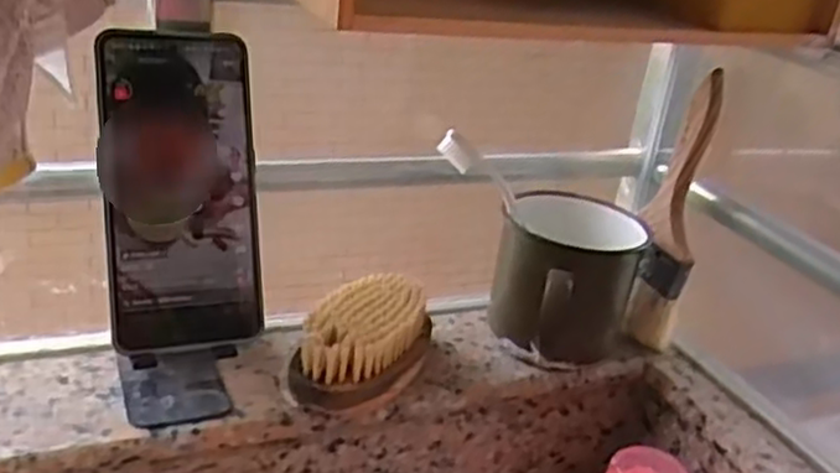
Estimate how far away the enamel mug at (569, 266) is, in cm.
55.5
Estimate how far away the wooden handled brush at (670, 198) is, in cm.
57.9
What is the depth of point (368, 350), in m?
0.486
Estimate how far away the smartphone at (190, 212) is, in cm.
43.7
